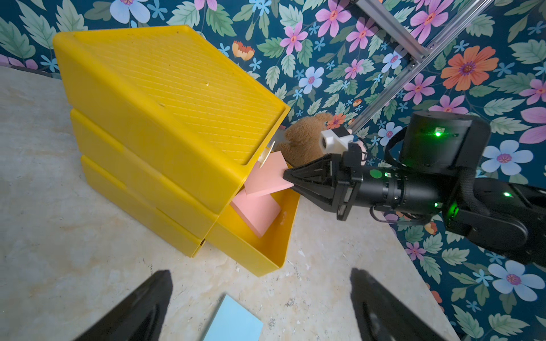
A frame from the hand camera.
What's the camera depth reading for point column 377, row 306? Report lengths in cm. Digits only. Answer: 7
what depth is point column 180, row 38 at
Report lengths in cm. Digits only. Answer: 27
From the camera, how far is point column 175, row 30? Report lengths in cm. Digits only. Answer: 27
